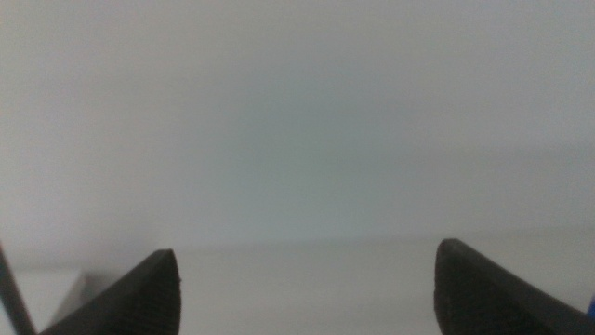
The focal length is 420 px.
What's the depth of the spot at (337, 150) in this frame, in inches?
24.8in

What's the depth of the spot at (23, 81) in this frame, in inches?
22.8in

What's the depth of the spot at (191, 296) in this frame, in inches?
23.5in

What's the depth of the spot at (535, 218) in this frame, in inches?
26.7in

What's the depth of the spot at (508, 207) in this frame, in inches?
26.3in

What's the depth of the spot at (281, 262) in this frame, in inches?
25.8in

